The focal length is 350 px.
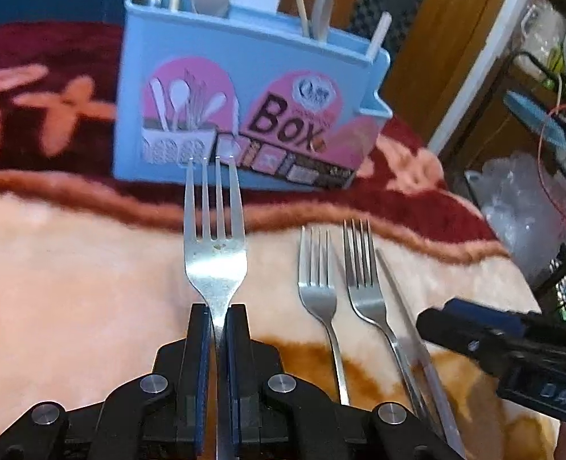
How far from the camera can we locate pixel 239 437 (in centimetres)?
6.9

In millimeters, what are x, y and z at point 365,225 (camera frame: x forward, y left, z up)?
(255, -61, 3)

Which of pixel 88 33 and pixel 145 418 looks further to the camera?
pixel 88 33

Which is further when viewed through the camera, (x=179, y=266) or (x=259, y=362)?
(x=179, y=266)

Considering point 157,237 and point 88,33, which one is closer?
point 157,237

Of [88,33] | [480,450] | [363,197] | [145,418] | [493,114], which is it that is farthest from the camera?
[493,114]

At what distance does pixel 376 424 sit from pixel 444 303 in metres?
0.190

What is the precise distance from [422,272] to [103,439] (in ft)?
0.770

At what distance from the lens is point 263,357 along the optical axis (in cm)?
9.5

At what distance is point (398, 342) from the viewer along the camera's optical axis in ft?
0.634

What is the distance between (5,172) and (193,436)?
7.60 inches

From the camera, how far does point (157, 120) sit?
0.179 metres

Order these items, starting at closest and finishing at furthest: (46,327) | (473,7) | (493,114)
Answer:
1. (46,327)
2. (493,114)
3. (473,7)

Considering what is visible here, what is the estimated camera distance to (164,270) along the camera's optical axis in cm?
16.5

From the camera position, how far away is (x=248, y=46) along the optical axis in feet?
0.533

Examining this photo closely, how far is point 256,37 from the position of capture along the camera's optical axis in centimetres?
15.9

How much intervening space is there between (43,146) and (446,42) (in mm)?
1520

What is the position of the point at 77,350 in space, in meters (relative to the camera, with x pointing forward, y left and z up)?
(0.122, 0.084, -0.052)

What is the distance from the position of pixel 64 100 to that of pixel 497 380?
39.0 centimetres

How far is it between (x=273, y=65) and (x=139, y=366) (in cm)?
16.2

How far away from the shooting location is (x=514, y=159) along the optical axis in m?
0.500

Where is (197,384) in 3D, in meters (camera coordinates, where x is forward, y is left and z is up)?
(0.081, 0.020, -0.039)

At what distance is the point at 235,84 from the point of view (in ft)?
0.581
